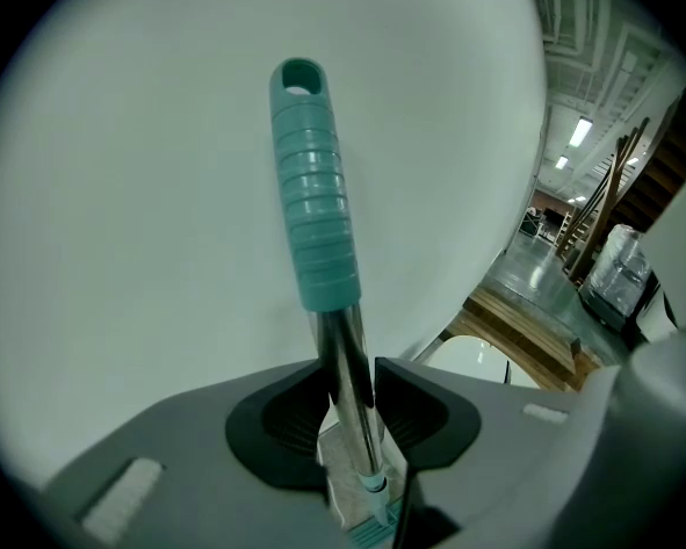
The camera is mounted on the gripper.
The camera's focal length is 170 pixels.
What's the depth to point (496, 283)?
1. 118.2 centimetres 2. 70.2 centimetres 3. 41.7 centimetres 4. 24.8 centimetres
1
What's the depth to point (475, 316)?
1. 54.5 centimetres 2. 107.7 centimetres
2
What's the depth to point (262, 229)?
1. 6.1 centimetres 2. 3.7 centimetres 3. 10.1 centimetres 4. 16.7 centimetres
3
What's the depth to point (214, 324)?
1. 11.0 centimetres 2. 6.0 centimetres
1
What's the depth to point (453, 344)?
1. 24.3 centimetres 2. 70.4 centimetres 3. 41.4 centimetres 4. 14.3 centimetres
3
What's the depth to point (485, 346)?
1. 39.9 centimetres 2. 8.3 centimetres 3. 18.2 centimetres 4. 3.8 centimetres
1
